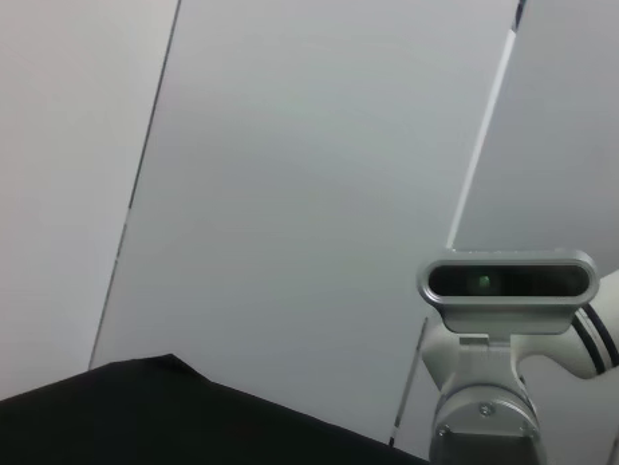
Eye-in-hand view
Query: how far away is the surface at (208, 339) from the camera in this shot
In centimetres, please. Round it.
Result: 101 cm.
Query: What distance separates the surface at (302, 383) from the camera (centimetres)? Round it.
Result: 100 cm.
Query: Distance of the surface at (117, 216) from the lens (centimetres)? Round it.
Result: 100 cm.
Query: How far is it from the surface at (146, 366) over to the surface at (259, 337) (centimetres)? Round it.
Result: 14 cm.
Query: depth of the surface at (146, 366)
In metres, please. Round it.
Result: 1.00 m.
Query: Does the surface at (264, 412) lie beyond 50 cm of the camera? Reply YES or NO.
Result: YES.
